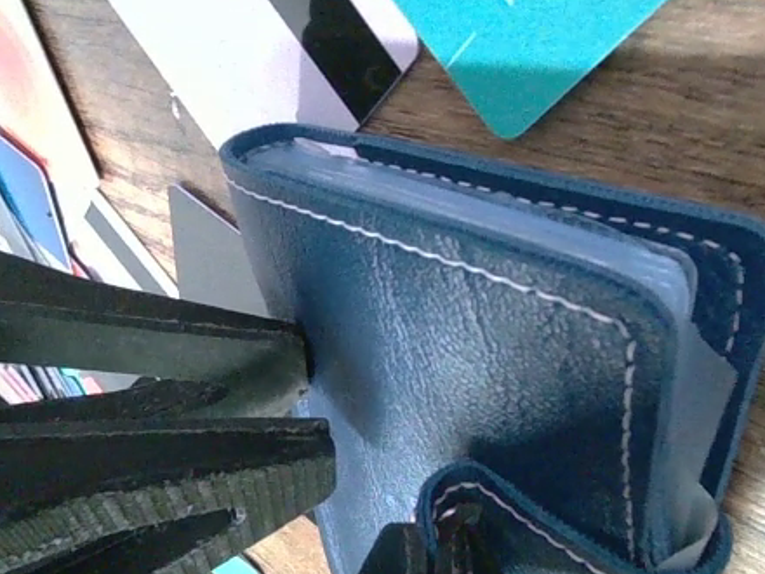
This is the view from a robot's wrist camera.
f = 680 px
- Is your hand currently to the right of the card holder at (538, 343)?
A: Yes
B: No
- B
- Which vertical direction in the image should the gripper move in to avoid contact with the card holder at (538, 343)?
A: down
B: up
- A
